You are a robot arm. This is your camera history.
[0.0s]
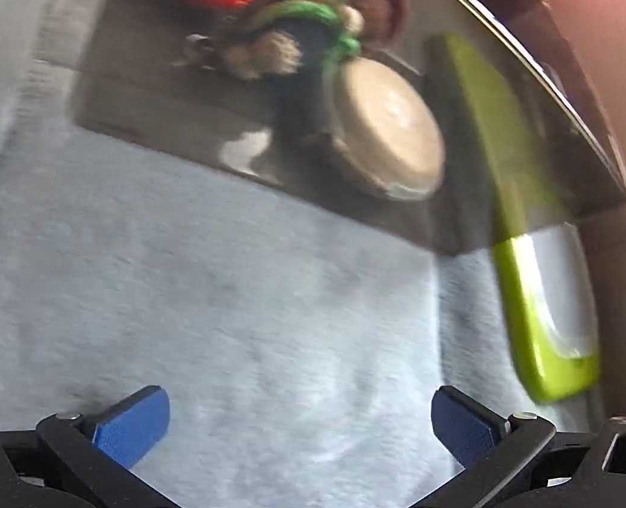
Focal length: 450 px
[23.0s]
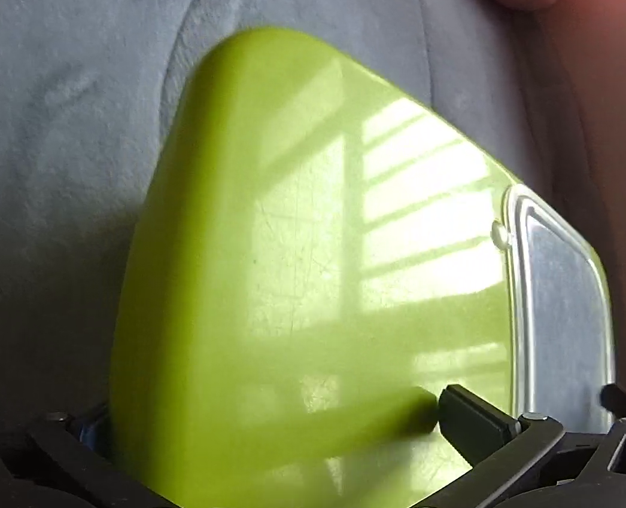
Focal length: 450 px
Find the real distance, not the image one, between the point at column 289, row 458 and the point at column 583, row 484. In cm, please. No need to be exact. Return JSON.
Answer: {"answer_cm": 7}
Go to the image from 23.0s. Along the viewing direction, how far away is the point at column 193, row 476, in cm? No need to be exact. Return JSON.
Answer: {"answer_cm": 9}
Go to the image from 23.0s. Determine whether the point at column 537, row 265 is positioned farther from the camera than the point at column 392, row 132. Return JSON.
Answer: {"answer": true}
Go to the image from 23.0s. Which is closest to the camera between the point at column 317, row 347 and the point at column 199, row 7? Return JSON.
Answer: {"answer": "point at column 317, row 347"}
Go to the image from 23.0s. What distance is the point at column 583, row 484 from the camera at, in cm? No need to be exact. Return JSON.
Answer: {"answer_cm": 6}
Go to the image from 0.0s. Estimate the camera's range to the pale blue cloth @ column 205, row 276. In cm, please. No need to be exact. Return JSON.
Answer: {"answer_cm": 19}
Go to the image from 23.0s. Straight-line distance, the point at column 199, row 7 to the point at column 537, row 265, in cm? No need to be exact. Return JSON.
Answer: {"answer_cm": 29}
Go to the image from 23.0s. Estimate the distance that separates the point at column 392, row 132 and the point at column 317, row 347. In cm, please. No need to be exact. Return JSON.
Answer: {"answer_cm": 8}
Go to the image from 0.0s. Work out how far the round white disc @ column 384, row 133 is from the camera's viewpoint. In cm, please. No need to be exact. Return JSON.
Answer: {"answer_cm": 21}
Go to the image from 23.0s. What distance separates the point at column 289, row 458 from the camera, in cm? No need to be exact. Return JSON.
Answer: {"answer_cm": 10}
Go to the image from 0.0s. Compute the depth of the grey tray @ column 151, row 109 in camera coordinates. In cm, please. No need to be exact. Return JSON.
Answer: {"answer_cm": 19}
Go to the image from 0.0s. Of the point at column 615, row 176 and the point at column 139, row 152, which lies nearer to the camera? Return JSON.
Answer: {"answer": "point at column 139, row 152"}
